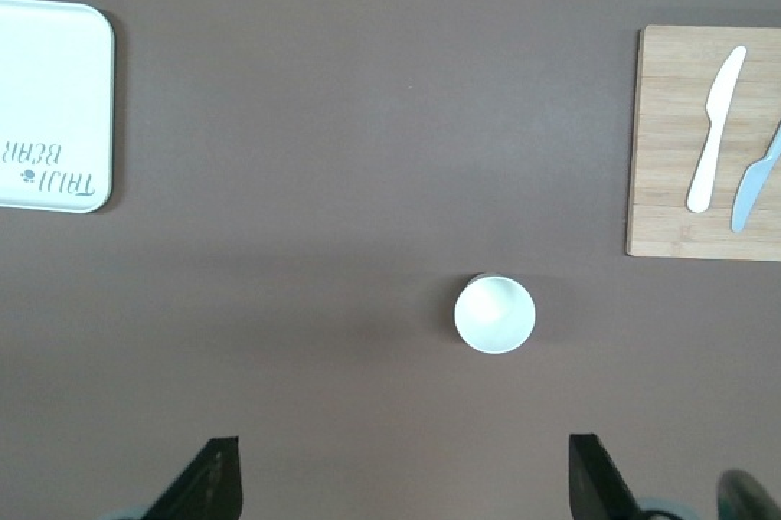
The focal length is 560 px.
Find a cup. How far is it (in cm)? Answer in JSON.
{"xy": [493, 310], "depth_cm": 59.1}
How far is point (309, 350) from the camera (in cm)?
62.6
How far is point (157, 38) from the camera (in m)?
0.590
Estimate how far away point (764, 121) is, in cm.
57.3
